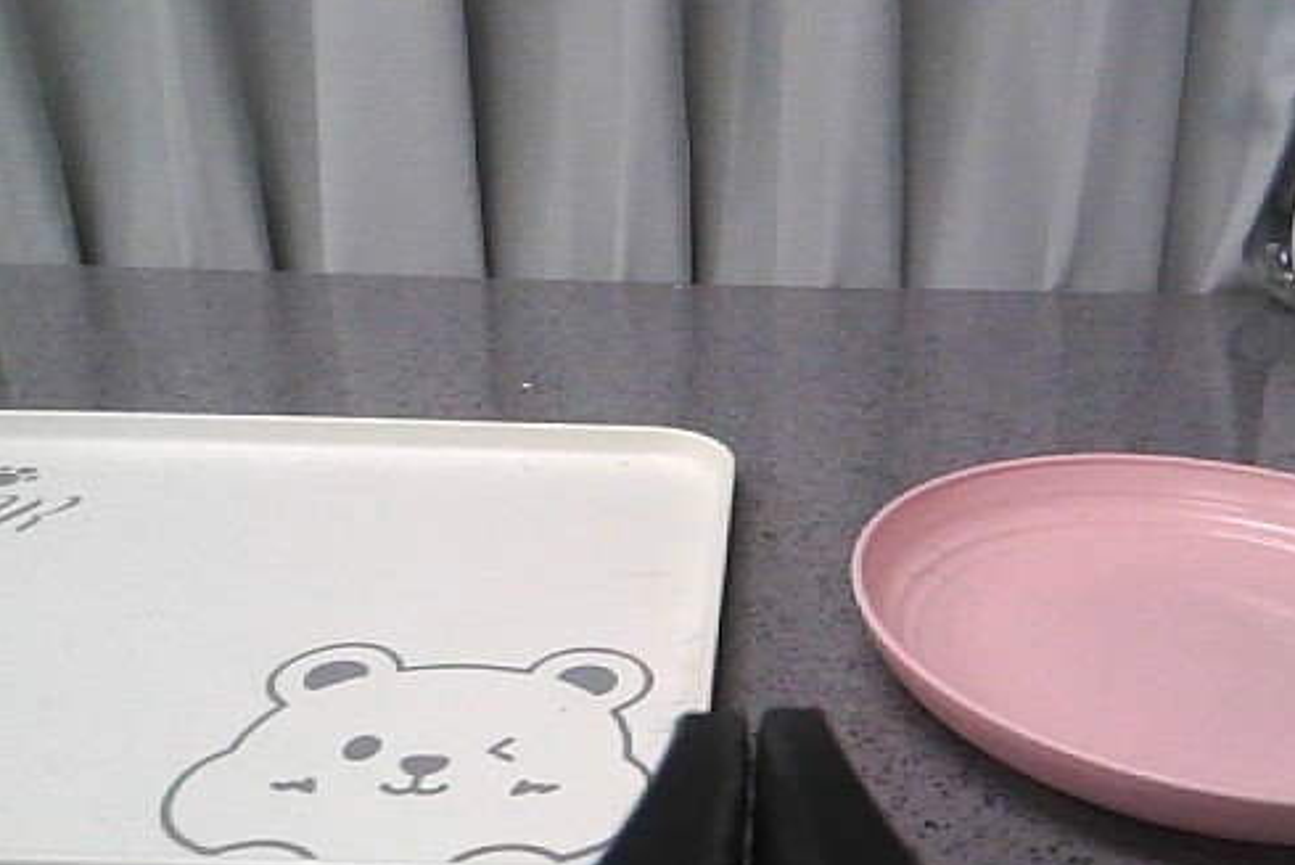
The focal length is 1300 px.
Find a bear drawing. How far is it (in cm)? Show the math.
Pixel: (389, 760)
Edges: (224, 749), (636, 758)
Size in pixels = √((636 − 224)² + (758 − 749)²) = 412 px
True size ≈ 10.3 cm
Distance = focal length × true size ÷ size in pixels = 1300 × 10.3 ÷ 412 = 32.5 cm
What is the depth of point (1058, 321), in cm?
73.0
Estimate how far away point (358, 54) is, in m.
0.749
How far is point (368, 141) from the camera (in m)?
0.769
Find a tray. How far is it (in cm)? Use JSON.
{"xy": [236, 654], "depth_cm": 37.3}
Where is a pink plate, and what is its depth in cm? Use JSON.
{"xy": [1227, 652], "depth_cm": 37.6}
